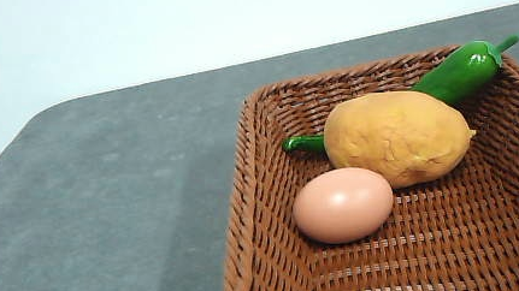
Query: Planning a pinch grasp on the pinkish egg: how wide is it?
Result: 5.8 cm
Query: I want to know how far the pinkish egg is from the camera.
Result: 30.8 cm
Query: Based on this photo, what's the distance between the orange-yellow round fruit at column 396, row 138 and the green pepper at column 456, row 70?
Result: 8.8 cm
